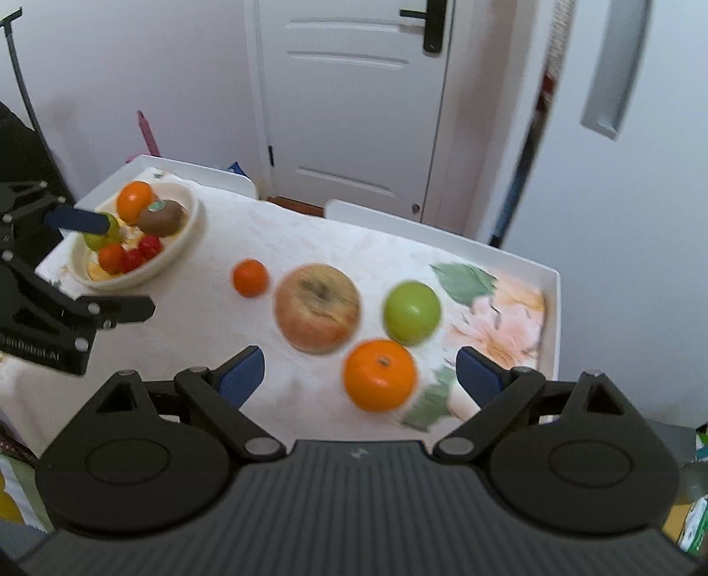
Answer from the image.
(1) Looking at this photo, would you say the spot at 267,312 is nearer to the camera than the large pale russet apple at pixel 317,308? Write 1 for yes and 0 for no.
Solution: 0
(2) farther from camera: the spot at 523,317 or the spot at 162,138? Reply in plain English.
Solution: The spot at 162,138 is the more distant one.
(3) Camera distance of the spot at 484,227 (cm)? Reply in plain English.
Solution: Roughly 39.5 centimeters from the viewpoint.
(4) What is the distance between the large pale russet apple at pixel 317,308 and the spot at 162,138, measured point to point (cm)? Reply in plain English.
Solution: Straight line: 106.6 centimeters.
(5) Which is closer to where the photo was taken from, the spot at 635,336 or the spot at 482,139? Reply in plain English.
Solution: The spot at 635,336.
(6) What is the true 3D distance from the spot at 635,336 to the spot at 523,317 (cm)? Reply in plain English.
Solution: I get 31.3 centimeters.
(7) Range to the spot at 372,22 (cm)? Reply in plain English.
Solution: Its depth is about 87.6 centimeters.
